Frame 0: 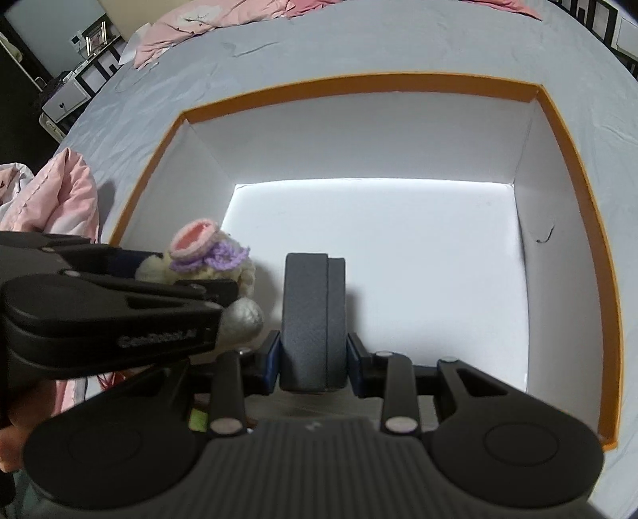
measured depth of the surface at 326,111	208mm.
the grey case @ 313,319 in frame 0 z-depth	132mm.
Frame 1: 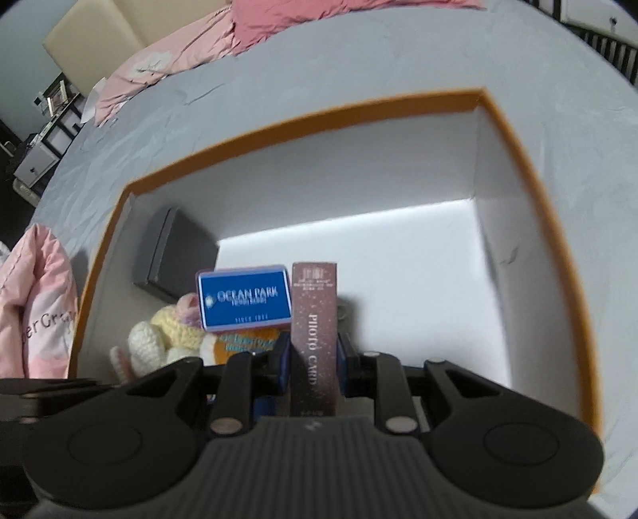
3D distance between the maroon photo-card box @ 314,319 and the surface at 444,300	126mm.
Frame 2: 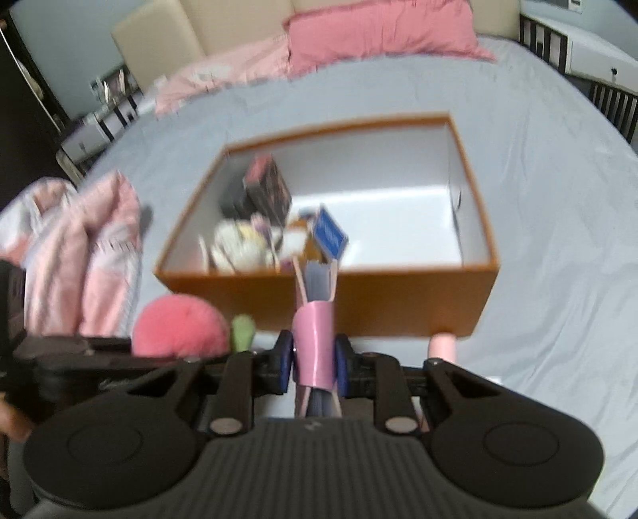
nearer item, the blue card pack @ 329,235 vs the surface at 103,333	The blue card pack @ 329,235.
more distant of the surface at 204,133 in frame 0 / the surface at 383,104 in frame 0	The surface at 204,133 in frame 0.
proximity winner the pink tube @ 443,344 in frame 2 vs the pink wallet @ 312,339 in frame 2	The pink wallet.
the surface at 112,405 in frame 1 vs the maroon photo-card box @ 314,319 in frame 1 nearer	The surface at 112,405 in frame 1.
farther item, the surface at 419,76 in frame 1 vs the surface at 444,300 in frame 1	The surface at 419,76 in frame 1.
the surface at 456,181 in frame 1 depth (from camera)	218mm.
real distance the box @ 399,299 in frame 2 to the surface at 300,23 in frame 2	1152mm.
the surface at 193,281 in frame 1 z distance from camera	258mm.
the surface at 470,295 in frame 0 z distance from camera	210mm.
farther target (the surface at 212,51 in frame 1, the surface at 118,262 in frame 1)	The surface at 212,51 in frame 1.
